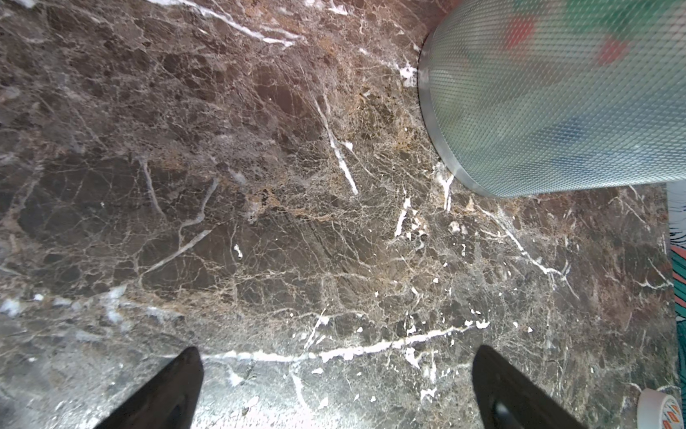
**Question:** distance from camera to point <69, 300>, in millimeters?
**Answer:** 151 mm.

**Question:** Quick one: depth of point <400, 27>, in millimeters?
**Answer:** 293 mm.

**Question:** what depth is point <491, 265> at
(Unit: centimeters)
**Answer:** 32.2 cm.

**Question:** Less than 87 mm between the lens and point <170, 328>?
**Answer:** No.

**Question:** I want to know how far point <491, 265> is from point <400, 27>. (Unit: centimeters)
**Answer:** 26.7 cm.

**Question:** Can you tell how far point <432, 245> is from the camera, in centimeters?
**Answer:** 28.3 cm.

